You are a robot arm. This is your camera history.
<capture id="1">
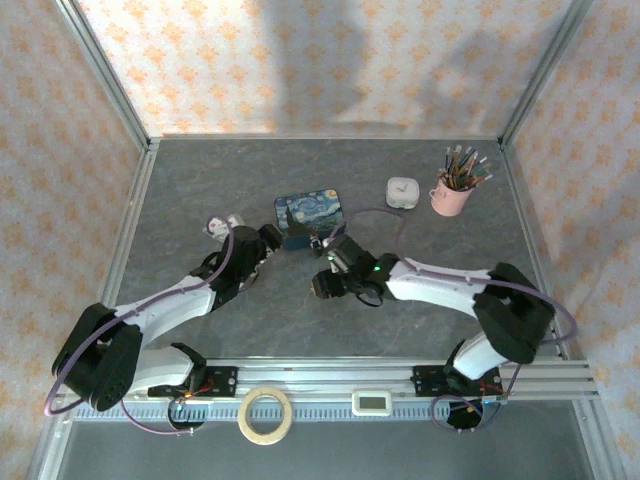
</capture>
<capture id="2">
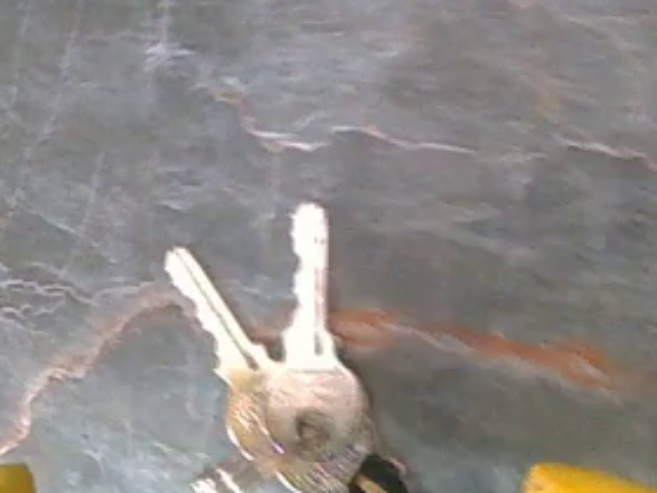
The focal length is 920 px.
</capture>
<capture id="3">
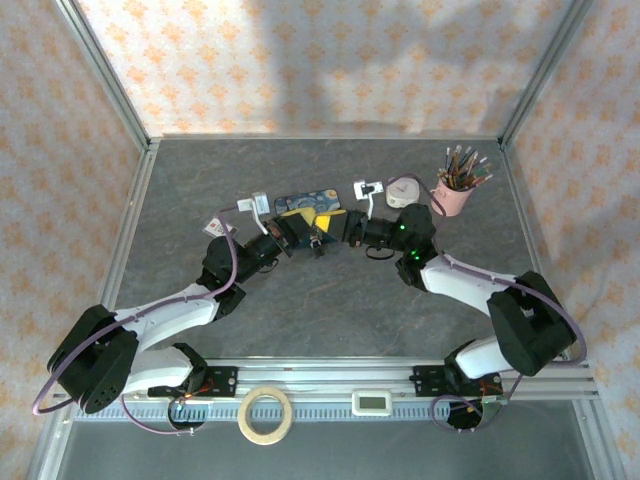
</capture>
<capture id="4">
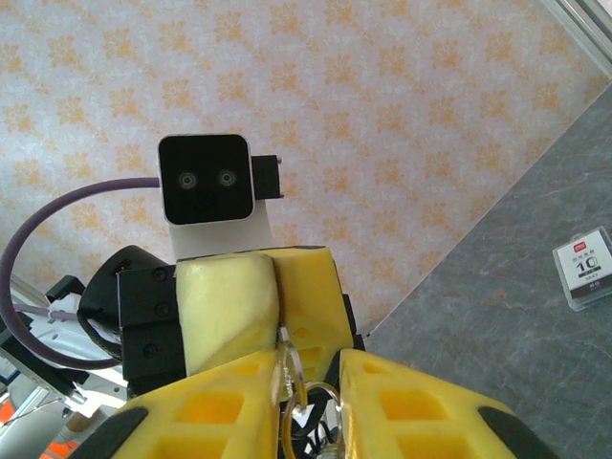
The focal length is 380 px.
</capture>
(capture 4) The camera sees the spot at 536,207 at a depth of fifty-two centimetres.
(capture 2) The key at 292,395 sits fifteen centimetres from the camera.
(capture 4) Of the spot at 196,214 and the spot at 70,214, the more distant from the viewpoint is the spot at 70,214.
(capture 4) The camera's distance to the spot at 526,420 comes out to thirty-three centimetres.
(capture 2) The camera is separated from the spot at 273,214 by fifteen centimetres.
